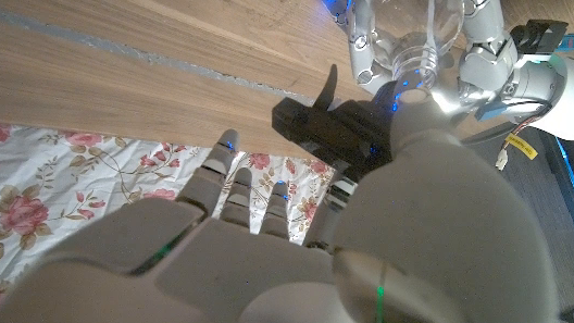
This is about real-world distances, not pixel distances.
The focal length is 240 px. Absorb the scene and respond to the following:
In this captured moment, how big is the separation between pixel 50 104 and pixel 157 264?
499 millimetres

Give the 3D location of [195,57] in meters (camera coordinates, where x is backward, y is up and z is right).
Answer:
(-0.353, 0.131, -0.124)

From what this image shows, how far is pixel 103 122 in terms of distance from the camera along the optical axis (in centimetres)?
47.2

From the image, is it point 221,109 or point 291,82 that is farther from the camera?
point 221,109

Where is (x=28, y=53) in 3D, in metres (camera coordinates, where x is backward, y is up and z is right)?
(-0.324, 0.117, -0.306)

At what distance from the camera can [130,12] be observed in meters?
0.288

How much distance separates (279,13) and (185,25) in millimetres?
113

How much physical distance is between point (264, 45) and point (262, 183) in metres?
0.373

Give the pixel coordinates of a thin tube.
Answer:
[432, 19]

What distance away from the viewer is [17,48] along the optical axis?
1.041ft

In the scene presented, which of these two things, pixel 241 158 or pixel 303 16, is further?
pixel 241 158

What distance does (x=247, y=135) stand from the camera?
58.0 cm

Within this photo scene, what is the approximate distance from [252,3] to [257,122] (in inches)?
10.25

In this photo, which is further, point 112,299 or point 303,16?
point 303,16

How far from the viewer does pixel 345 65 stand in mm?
398

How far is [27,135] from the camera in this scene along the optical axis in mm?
461

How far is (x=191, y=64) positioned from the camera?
1.198 feet

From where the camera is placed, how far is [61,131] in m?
0.480

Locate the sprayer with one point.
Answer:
(328, 127)
